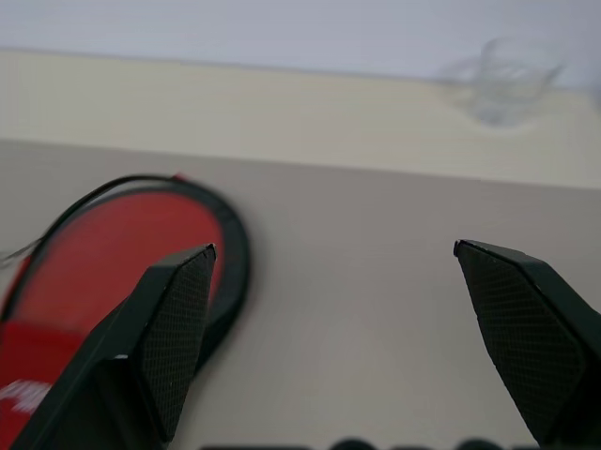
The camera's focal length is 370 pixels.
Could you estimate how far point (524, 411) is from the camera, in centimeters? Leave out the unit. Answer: 7
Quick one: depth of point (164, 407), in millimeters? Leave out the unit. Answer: 68
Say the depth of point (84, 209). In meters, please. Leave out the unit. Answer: 0.33
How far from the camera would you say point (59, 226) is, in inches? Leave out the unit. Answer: 13
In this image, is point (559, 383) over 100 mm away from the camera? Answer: no
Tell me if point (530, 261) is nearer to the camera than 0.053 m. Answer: no
